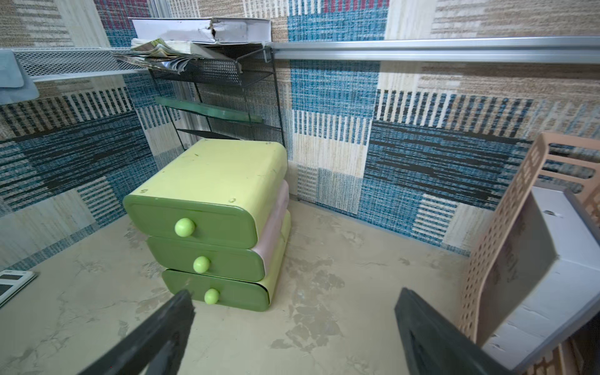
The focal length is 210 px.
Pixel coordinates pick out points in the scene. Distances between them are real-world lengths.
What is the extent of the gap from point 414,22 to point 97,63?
0.709m

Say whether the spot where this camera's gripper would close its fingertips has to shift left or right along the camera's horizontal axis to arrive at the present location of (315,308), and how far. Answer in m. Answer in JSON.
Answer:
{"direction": "right", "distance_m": 0.035}

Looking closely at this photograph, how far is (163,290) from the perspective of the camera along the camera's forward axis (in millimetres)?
430

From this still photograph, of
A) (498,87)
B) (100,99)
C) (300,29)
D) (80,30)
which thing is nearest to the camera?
(498,87)

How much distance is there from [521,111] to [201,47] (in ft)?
1.934

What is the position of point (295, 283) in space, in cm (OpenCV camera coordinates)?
(-0.2, 18.7, 43.3)

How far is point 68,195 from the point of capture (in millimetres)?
561

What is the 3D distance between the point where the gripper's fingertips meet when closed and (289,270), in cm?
38.2

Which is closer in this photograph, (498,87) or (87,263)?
(498,87)

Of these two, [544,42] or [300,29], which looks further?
[300,29]

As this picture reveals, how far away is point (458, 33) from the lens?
351mm

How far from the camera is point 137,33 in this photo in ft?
1.578

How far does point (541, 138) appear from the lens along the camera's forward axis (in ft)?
0.993

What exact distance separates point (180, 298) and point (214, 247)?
24.9 cm

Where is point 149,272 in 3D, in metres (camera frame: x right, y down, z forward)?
(-0.326, 0.179, 0.467)

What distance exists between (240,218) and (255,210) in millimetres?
23

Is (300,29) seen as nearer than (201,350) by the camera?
No

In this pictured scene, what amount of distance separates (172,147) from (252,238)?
0.648 m

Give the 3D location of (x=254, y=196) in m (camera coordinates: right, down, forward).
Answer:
(-0.058, 0.014, 0.291)

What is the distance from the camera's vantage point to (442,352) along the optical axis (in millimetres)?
71

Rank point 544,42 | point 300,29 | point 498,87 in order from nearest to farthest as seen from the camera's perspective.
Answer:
point 544,42
point 498,87
point 300,29

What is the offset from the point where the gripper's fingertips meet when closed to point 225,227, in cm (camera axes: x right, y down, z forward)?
(-9.9, 0.3, 20.1)

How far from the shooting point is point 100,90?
564 millimetres

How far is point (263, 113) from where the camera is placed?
0.623m

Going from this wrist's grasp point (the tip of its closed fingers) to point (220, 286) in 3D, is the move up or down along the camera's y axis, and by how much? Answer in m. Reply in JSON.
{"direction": "down", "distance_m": 0.115}

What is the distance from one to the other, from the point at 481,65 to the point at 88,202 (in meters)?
0.966

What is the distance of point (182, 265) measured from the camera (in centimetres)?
35.9
